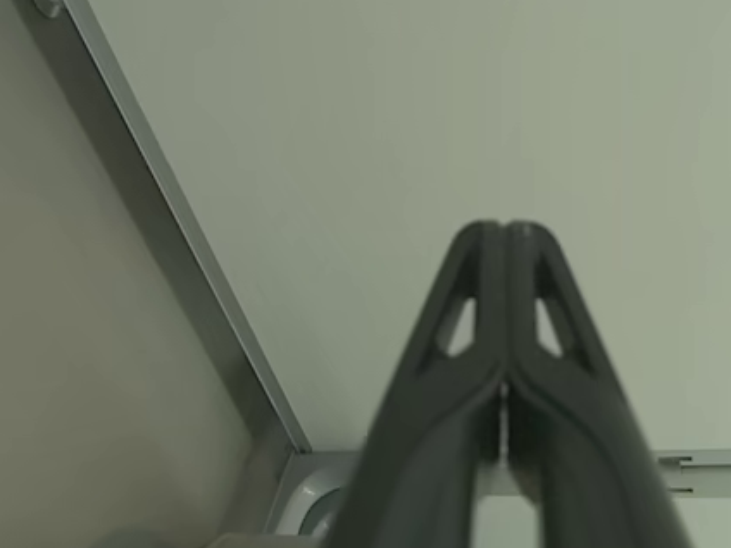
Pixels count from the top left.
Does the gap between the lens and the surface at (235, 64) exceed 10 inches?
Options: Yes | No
Yes
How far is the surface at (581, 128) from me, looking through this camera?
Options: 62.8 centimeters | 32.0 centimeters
62.8 centimeters
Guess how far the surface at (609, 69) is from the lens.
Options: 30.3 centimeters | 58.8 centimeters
58.8 centimeters
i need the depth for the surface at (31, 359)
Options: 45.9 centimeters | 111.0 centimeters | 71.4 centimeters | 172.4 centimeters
71.4 centimeters
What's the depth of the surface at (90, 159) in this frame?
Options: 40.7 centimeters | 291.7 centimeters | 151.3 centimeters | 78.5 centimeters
78.5 centimeters
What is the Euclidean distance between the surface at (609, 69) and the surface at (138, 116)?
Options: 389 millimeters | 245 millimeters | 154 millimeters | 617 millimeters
389 millimeters
